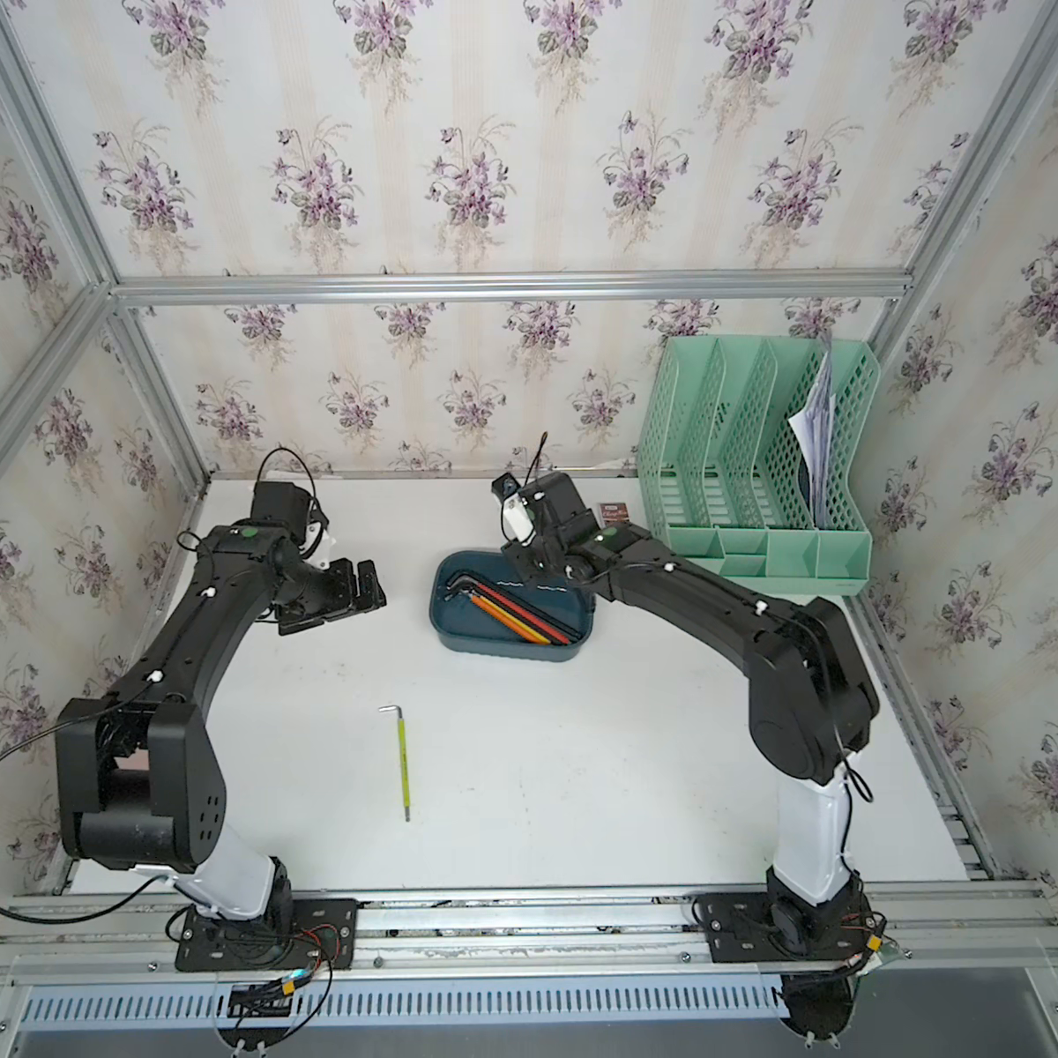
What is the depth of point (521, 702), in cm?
92.7
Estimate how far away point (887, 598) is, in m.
1.070
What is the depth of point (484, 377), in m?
1.124
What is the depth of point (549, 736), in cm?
89.6
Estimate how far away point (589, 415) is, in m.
1.196
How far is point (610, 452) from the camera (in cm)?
124.7
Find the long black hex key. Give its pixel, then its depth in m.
(462, 572), 1.049 m
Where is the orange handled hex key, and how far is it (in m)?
(510, 624), 1.007 m
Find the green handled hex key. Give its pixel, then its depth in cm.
(406, 771), 86.9 cm
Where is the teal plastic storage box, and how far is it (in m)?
(465, 628), 1.062 m
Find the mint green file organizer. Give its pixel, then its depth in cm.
(759, 459), 124.8 cm
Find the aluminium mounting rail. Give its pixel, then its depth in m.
(617, 935), 0.758 m
